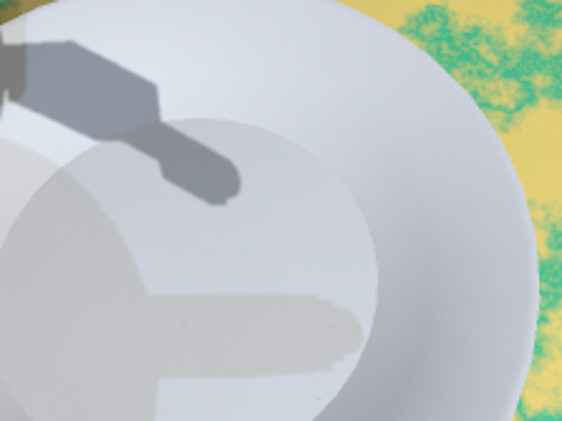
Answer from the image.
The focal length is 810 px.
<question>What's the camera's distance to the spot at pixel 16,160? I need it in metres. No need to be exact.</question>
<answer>Approximately 0.26 metres.</answer>
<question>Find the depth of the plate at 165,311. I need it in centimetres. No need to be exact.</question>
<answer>Approximately 24 centimetres.</answer>
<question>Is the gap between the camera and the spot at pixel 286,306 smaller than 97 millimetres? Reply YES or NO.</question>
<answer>NO</answer>
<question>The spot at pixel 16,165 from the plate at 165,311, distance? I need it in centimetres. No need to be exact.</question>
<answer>It's about 7 centimetres.</answer>
